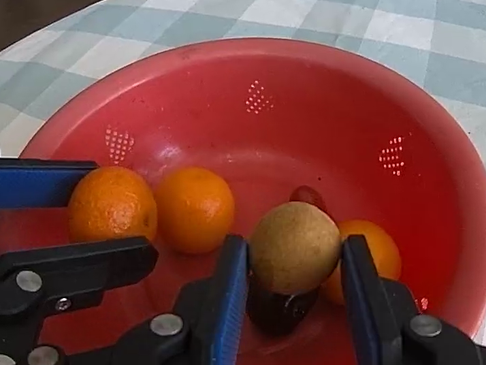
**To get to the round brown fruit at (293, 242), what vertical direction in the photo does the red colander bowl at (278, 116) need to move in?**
down

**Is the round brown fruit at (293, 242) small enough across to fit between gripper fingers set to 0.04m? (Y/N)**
Y

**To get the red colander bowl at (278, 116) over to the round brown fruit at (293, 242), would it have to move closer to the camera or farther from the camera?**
closer

